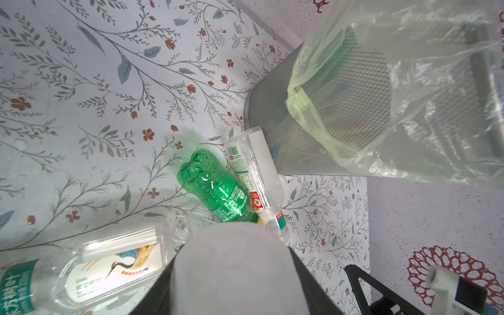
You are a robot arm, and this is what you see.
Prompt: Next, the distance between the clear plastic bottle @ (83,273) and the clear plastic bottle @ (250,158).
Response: around 221 mm

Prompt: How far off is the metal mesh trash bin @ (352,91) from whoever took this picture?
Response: around 168 mm

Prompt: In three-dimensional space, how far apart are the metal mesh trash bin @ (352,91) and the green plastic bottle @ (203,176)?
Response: around 190 mm

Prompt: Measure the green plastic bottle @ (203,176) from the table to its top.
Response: around 62 mm

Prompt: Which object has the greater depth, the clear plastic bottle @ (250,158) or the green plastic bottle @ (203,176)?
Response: the clear plastic bottle

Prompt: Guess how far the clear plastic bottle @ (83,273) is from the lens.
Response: around 160 mm

